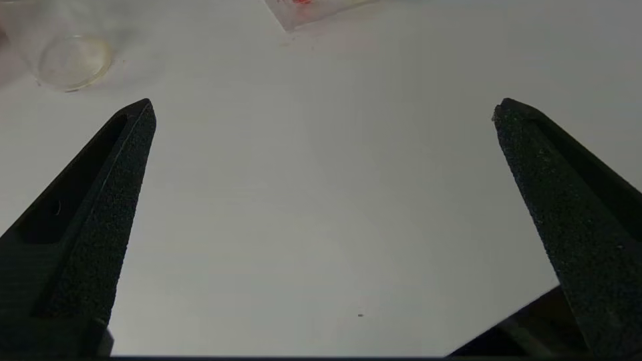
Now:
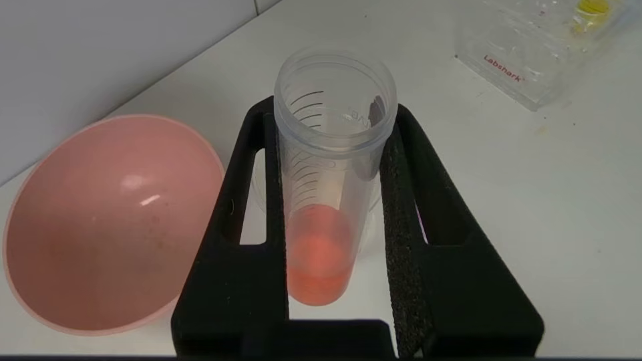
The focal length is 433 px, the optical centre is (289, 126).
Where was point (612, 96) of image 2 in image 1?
[358, 40]
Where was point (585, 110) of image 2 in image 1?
[330, 43]
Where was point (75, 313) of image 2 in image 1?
out of view
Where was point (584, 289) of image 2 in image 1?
[240, 157]
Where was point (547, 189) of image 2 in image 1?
[260, 86]
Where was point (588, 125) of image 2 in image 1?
[324, 53]
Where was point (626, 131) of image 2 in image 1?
[352, 65]
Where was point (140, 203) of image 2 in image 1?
out of view
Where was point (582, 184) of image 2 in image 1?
[290, 90]
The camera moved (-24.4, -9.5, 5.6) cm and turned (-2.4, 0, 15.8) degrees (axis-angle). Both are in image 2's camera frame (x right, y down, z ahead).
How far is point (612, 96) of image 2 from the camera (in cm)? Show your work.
In image 1: (358, 40)
Lens distortion: small
Without the rotation = (358, 40) rotated by (2.4, 0, -15.8) degrees = (330, 5)
Shift in x = 330 - 612 = -282 px
Pixels from centre = 330 - 289 = 41 px
Depth = (focal length * move right - pixels from centre * move ahead) / shift = (433 * (-24.4) - 41 * 5.6) / (-282) = (-10565.2 - 229.6) / (-282) = -10794.8 / (-282) = 38.3 cm
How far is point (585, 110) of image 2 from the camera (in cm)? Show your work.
In image 1: (330, 43)
Lens distortion: small
Without the rotation = (330, 43) rotated by (2.4, 0, -15.8) degrees = (304, 16)
Shift in x = 304 - 585 = -281 px
Pixels from centre = 304 - 289 = 15 px
Depth = (focal length * move right - pixels from centre * move ahead) / shift = (433 * (-24.4) - 15 * 5.6) / (-281) = (-10565.2 - 84) / (-281) = -10649.2 / (-281) = 37.9 cm
